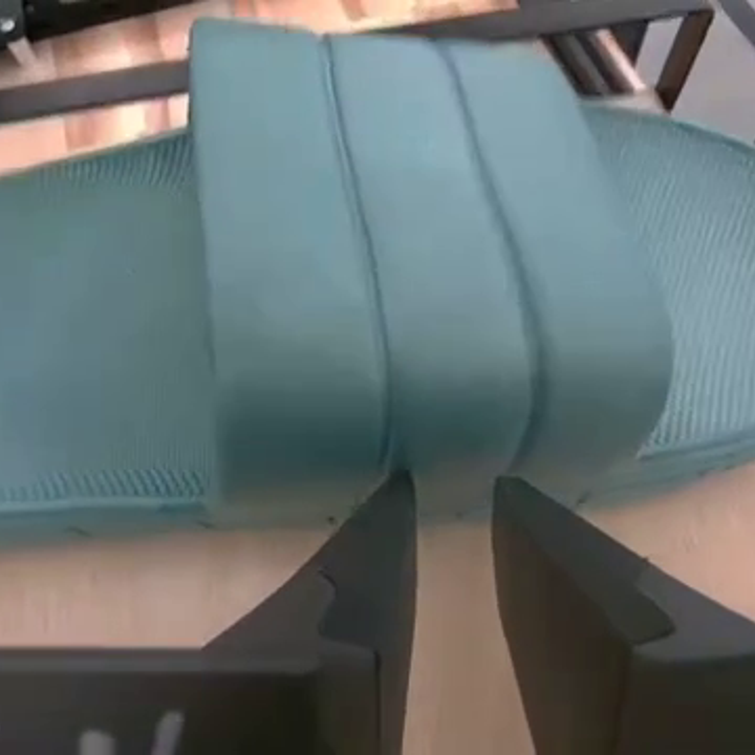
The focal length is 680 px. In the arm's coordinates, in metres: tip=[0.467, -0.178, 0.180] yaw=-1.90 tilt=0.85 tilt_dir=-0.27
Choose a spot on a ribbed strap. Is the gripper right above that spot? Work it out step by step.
Ribbed strap: at (441, 344)
Going straight down, the gripper lands at: (461, 510)
Gap right in the picture ≈ -0.003 m
Gap up in the picture ≈ 0.017 m
Picture right, in the arm's axes = (cos(yaw), sin(yaw)) = (cos(-1.90), sin(-1.90)) = (-0.323, -0.946)
Picture up, in the arm's axes = (-sin(yaw), cos(yaw)) = (0.946, -0.323)
Move = gap right × picture right + gap up × picture up = -0.003 × (-0.323, -0.946) + 0.017 × (0.946, -0.323) = (0.017, -0.003) m
New position = tip + move = (0.467, -0.178) + (0.017, -0.003) = (0.484, -0.181) m
Distance to move = √(0.017² + (-0.003)²) = 0.017 m
Lined up (within 0.02 m)? 0.017 < 0.02, so yes
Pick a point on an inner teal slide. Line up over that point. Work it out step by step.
Inner teal slide: at (447, 273)
Going straight down, the gripper lands at: (461, 510)
Gap right in the picture ≈ -0.002 m
Gap up in the picture ≈ 0.030 m
Picture right, in the arm's axes = (cos(yaw), sin(yaw)) = (cos(-1.90), sin(-1.90)) = (-0.323, -0.946)
Picture up, in the arm's axes = (-sin(yaw), cos(yaw)) = (0.946, -0.323)
Move = gap right × picture right + gap up × picture up = -0.002 × (-0.323, -0.946) + 0.030 × (0.946, -0.323) = (0.029, -0.008) m
New position = tip + move = (0.467, -0.178) + (0.029, -0.008) = (0.496, -0.186) m
Distance to move = √(0.029² + (-0.008)²) = 0.030 m
Lined up to begin with (within 0.02 m)? 0.030 ≥ 0.02, so no
